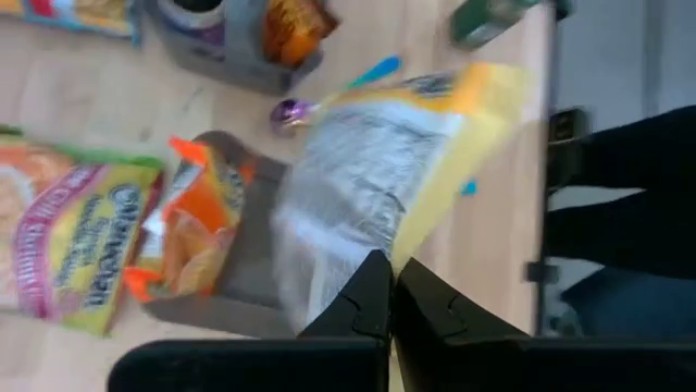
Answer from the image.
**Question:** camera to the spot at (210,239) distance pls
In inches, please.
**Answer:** Around 8.6 in

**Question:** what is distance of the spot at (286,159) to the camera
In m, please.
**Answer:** Around 0.348 m

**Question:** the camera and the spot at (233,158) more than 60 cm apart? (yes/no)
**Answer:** No

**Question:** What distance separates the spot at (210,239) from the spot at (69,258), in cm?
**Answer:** Around 11.6 cm

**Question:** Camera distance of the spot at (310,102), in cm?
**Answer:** Around 35.9 cm

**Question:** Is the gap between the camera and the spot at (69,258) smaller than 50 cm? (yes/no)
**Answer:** Yes

